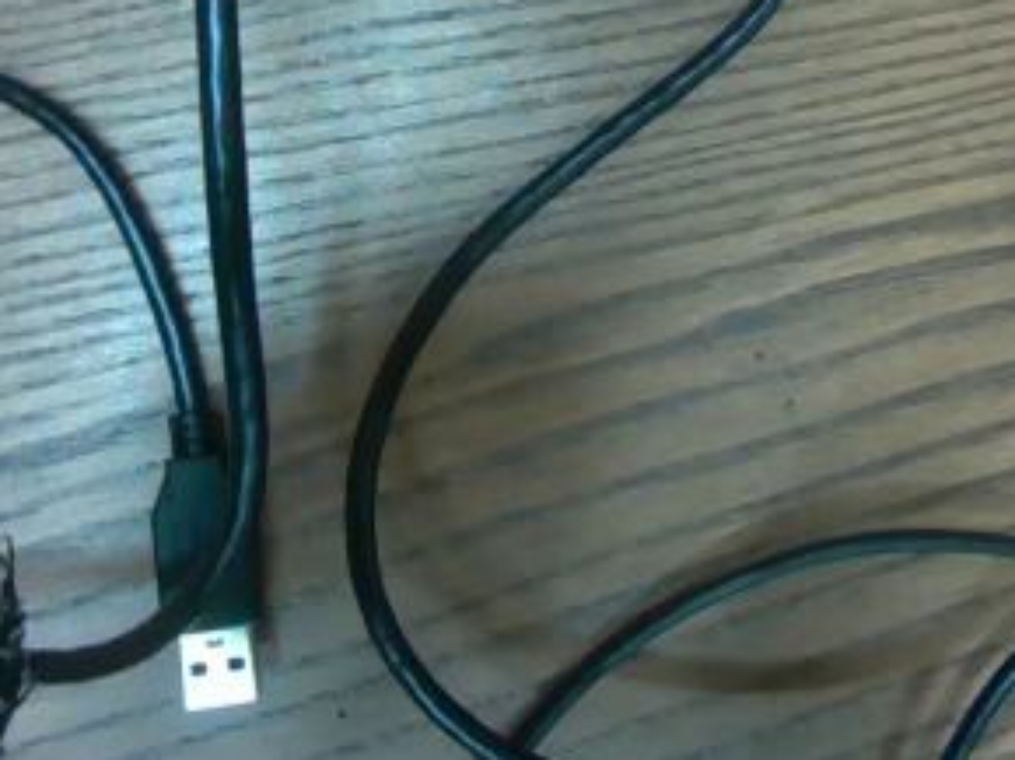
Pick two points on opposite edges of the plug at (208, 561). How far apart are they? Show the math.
Physical size: about 4.6 cm
Endpoints: (197, 424), (220, 706)
Size in the image = sqrt((220 - 197)^2 + (706 - 424)^2) = 283 px
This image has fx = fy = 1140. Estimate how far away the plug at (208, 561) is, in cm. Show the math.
Distance = focal length * physical size / size in the image = 1140 * 4.6 / 283 = 18.5 cm
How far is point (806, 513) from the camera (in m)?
0.207
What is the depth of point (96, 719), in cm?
19.1
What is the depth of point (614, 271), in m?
0.202
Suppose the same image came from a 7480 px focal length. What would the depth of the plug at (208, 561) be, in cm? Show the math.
Distance = focal length * physical size / size in the image = 7480 * 4.6 / 283 = 121.6 cm
